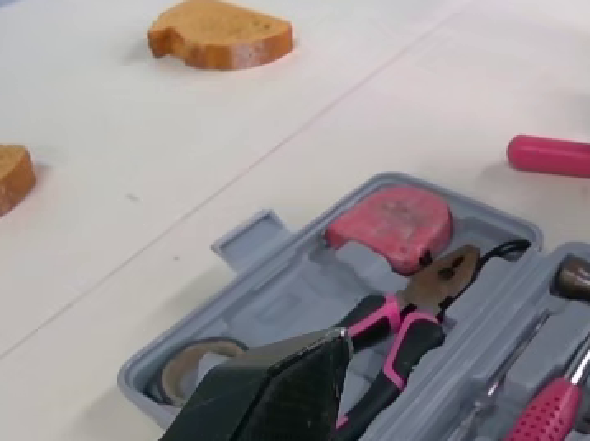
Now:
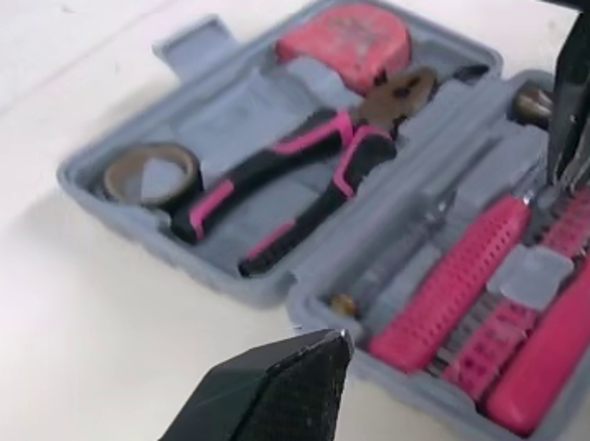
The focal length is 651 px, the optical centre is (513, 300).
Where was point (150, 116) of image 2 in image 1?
[206, 310]
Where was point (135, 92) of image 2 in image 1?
[192, 283]
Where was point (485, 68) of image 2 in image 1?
[526, 243]
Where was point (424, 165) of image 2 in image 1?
[472, 349]
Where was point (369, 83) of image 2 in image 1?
[415, 264]
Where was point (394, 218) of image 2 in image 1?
[445, 408]
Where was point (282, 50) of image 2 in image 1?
[331, 236]
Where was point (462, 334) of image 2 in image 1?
out of view
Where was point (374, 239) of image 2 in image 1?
[426, 433]
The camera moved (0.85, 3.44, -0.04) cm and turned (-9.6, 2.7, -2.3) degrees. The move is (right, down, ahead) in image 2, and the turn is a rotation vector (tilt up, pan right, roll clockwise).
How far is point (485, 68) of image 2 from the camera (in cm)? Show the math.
Match in image 1: (526, 243)
Lens distortion: small
Without the rotation = (526, 243) rotated by (9.6, -2.7, 2.3) degrees = (500, 130)
Shift in y = 130 − 68 = 62 px
Pixels from centre = 130 − 300 = -170 px
Depth = (focal length × move down − pixels from centre × move ahead) / shift = (651 × 3.44 − (-170) × (-0.04)) / 62 = (2239.44 − 6.8) / 62 = 2232.64 / 62 = 36.0 cm
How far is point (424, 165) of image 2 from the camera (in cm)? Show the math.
Match in image 1: (472, 349)
Lens distortion: small
Without the rotation = (472, 349) rotated by (9.6, -2.7, 2.3) degrees = (441, 237)
Shift in y = 237 − 165 = 72 px
Pixels from centre = 237 − 300 = -63 px
Depth = (focal length × move down − pixels from centre × move ahead) / shift = (651 × 3.44 − (-63) × (-0.04)) / 72 = (2239.44 − 2.52) / 72 = 2236.92 / 72 = 31.1 cm
